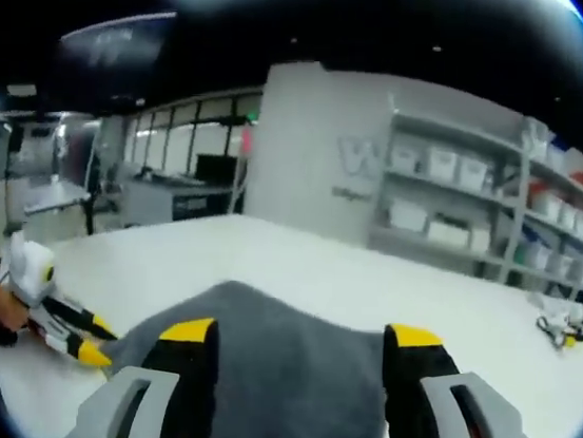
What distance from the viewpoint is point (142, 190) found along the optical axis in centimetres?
224.0

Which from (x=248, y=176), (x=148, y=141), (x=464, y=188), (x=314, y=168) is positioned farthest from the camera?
(x=148, y=141)

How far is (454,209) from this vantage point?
2.048 metres

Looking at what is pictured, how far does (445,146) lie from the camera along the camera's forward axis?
6.542 ft

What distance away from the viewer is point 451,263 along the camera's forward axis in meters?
2.030

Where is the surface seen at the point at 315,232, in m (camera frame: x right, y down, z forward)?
(0.302, 0.171, 2.771)

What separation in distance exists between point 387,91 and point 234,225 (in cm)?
244.6

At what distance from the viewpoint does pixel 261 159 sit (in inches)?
116.93

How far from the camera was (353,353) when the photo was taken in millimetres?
300

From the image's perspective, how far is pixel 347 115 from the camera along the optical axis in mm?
2455

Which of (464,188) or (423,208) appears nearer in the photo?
(464,188)

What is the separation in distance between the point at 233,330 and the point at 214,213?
2.595 metres

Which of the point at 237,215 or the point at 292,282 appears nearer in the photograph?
the point at 292,282

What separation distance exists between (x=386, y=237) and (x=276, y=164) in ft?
5.413

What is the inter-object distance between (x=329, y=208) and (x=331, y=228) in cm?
24.5

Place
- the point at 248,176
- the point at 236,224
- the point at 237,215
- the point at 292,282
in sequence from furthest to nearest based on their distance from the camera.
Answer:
1. the point at 248,176
2. the point at 237,215
3. the point at 236,224
4. the point at 292,282

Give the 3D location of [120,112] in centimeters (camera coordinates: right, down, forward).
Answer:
(-476.4, -299.5, 435.3)

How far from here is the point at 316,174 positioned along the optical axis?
105.14 inches

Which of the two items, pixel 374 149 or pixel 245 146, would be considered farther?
pixel 245 146

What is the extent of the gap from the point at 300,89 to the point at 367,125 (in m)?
1.050

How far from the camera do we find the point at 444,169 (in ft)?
5.251

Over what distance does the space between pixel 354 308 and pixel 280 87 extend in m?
3.143

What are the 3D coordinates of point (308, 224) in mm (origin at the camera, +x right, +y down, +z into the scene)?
(211, 66, 2788)
